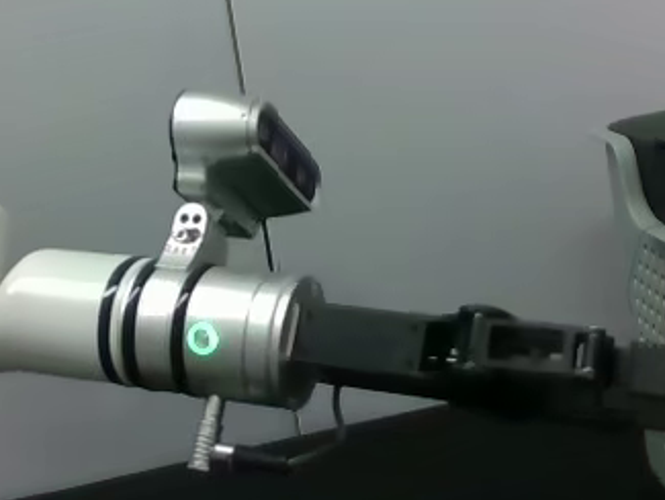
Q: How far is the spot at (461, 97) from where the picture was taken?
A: around 794 millimeters
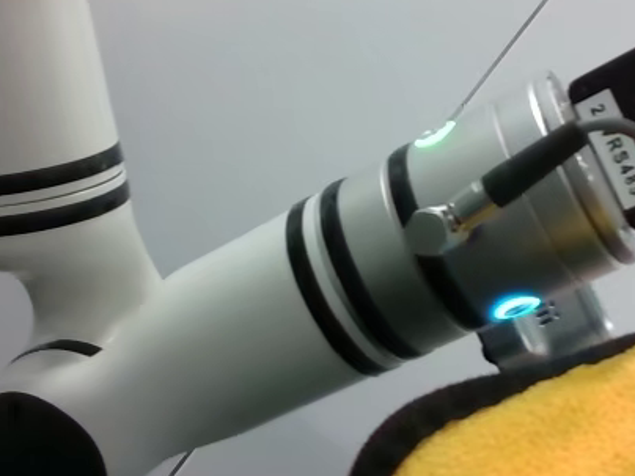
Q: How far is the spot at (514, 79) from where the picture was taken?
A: around 621 millimeters
